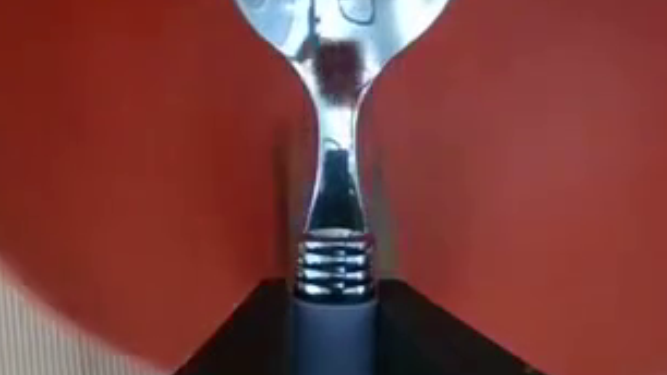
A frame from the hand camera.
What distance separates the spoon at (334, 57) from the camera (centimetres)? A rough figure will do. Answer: Approximately 11 centimetres.
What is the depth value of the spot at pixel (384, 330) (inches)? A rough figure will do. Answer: Roughly 4 inches from the viewpoint.
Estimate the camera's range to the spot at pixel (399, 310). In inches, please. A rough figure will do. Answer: I'd estimate 4 inches.
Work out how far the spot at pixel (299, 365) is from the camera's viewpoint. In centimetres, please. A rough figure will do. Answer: Its depth is about 9 centimetres.
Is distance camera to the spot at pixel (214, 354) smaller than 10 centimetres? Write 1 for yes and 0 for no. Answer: 1
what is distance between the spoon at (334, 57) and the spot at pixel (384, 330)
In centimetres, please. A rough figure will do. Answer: My estimate is 4 centimetres.
